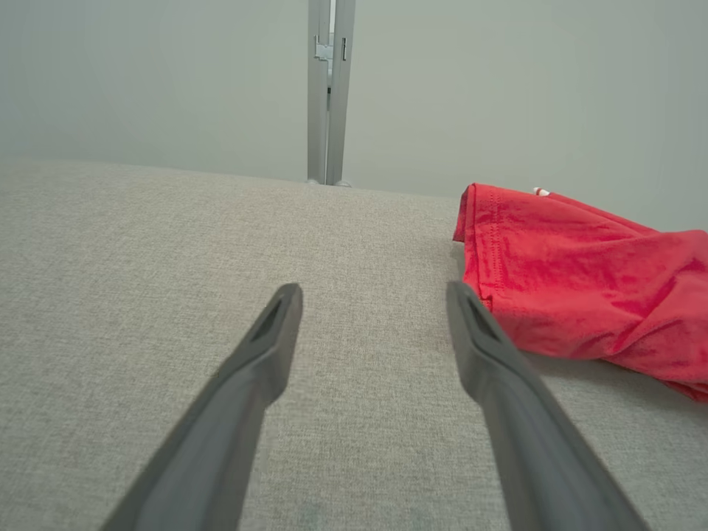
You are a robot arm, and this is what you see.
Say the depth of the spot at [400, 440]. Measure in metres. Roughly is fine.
0.19 m
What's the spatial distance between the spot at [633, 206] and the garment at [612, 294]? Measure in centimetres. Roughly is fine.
75 cm
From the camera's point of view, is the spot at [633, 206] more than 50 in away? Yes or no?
no
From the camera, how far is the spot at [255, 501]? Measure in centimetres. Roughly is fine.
16 cm
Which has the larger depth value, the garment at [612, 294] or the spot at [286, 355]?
the garment at [612, 294]
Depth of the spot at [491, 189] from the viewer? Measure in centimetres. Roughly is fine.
27 cm
